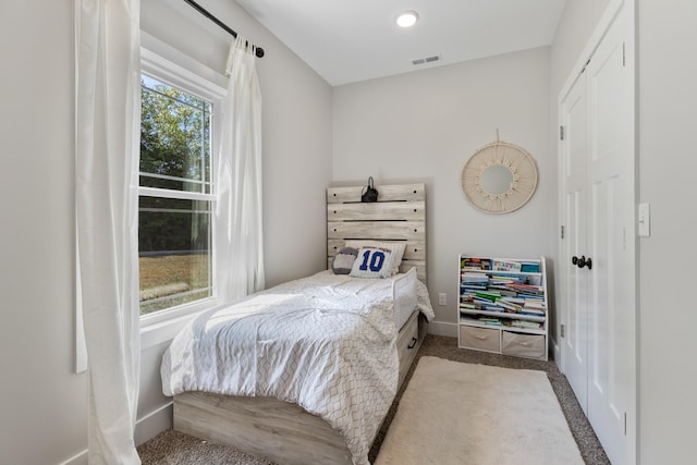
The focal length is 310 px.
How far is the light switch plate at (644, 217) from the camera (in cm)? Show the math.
Edge pixels: (644, 202), (644, 237)
Actual span ≈ 12.4 cm
Span in pixels = 237 - 202 = 35 px
Distance = focal length * actual span / span in pixels = 310 * 12.4 / 35 = 109.8 cm
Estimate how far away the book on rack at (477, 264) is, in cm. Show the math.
Edge pixels: (460, 263), (492, 264)
Actual span ≈ 29.9 cm
Span in pixels = sqrt((492 - 460)^2 + (264 - 263)^2) = 32 px
Distance = focal length * actual span / span in pixels = 310 * 29.9 / 32 = 289.7 cm
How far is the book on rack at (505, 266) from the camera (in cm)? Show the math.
Edge pixels: (492, 264), (521, 266)
Actual span ≈ 26.3 cm
Span in pixels = sqrt((521 - 492)^2 + (266 - 264)^2) = 29 px
Distance = focal length * actual span / span in pixels = 310 * 26.3 / 29 = 281.1 cm
